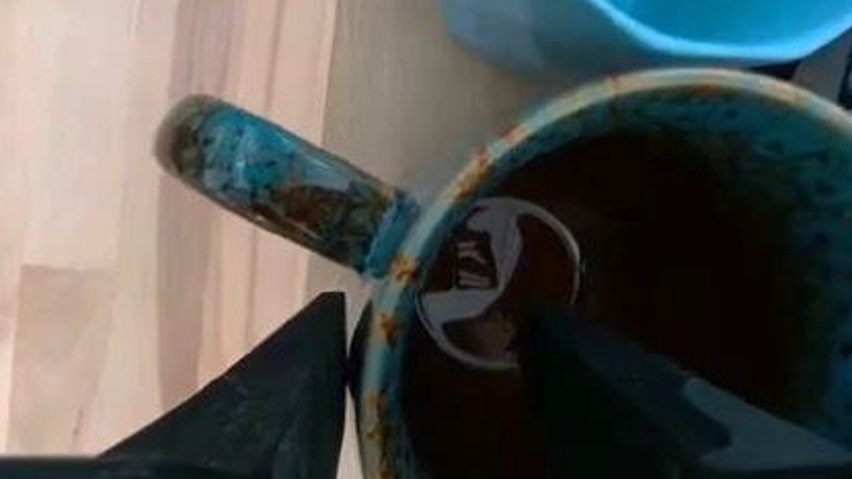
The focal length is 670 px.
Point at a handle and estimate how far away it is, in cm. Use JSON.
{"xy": [292, 188], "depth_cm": 10.2}
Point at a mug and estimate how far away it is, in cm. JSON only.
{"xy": [799, 317], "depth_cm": 13.1}
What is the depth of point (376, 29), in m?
0.35
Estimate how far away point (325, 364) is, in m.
0.08
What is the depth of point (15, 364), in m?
0.34
